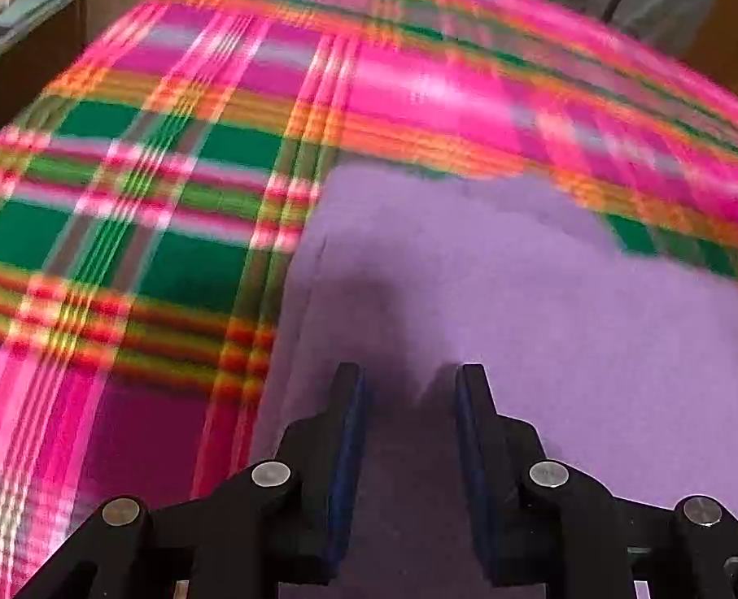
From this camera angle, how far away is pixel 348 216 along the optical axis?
0.572 feet

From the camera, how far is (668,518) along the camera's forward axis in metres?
0.067

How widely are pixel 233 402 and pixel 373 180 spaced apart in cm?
9.7

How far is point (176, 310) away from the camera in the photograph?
0.166 metres

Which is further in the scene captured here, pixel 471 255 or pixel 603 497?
pixel 471 255

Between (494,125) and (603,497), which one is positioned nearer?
(603,497)

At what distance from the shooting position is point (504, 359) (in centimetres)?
14.1

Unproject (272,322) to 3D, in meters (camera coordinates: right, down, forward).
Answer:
(-0.034, 0.008, 0.174)

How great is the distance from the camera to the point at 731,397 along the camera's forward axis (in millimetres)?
141

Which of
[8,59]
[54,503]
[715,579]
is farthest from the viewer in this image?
[8,59]

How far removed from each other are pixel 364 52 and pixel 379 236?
20.5 centimetres

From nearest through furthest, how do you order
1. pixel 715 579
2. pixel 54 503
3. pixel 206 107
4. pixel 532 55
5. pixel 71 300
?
pixel 715 579, pixel 54 503, pixel 71 300, pixel 206 107, pixel 532 55

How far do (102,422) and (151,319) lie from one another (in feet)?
0.134

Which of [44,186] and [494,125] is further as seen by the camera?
[494,125]

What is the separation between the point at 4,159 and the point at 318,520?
8.61 inches

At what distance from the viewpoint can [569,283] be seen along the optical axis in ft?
0.532

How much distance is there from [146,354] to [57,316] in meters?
0.037

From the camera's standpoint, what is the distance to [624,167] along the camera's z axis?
0.306 m

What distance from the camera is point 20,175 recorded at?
180 mm

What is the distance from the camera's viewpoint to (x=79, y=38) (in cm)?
78.1

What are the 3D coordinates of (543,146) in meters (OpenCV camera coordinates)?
(0.110, -0.096, 0.293)

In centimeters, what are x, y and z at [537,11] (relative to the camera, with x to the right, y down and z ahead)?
(19.6, -34.0, 49.9)

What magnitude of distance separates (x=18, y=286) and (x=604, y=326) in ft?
0.680
